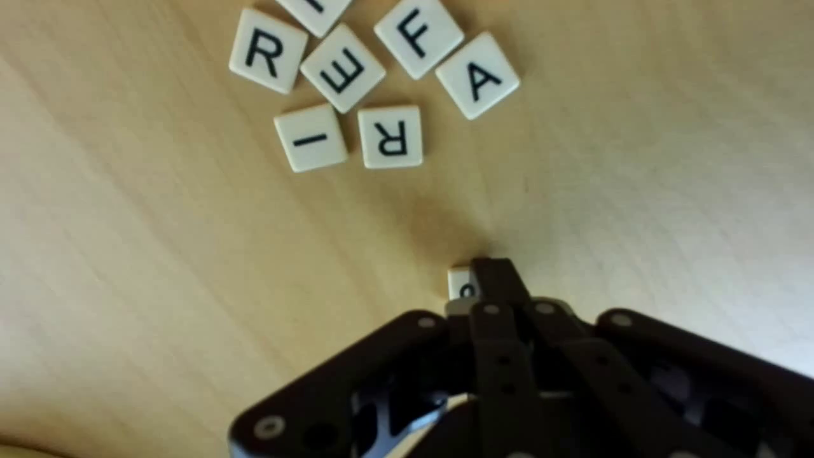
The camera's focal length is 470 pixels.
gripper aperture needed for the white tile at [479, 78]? Maybe 1.9 cm.
